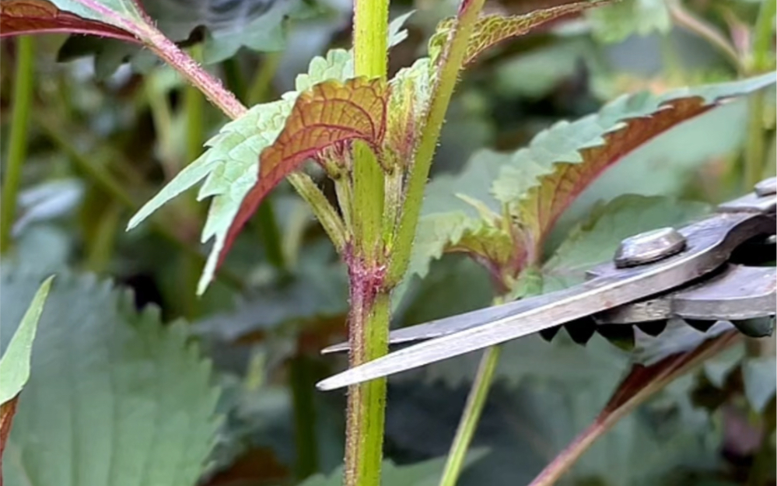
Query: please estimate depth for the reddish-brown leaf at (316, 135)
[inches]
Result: 7.6 in.
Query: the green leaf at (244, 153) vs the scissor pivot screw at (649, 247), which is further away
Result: The scissor pivot screw.
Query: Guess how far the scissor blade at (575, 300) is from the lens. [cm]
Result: 21.0 cm.
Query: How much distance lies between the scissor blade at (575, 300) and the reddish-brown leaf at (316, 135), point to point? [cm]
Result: 4.4 cm.
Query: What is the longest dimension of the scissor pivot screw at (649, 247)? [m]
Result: 0.011 m.
